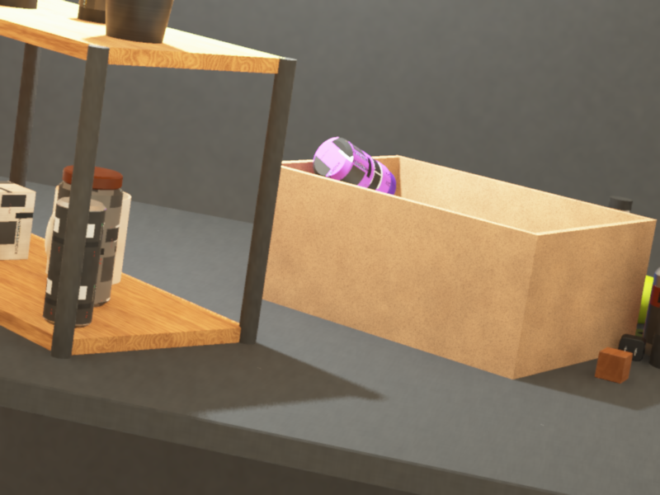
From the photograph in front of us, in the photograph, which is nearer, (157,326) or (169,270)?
(157,326)

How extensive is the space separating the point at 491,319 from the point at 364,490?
0.96m

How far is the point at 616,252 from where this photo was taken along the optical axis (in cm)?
220.1

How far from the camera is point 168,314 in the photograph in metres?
2.05

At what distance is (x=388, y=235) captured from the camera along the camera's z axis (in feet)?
7.06

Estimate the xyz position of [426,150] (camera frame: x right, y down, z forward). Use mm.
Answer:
(153, -154, 2863)

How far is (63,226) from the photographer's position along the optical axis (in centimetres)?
190.4

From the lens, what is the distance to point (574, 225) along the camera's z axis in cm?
233.0

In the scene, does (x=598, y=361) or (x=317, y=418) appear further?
(x=598, y=361)

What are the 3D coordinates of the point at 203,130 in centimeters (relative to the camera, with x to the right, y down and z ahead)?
(-20.6, -19.0, 293.3)

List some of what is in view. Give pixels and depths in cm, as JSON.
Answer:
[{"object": "plug", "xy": [633, 346], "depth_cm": 223.8}, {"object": "jar", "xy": [352, 167], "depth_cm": 226.9}]

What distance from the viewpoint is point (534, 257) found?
80.11 inches

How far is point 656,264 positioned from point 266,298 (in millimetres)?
807

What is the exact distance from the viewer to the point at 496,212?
2.40 m

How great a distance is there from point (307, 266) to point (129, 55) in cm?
47.4

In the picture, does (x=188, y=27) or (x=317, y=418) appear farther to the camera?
(x=188, y=27)

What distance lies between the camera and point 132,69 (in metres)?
2.94

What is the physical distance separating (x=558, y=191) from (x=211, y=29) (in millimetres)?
614
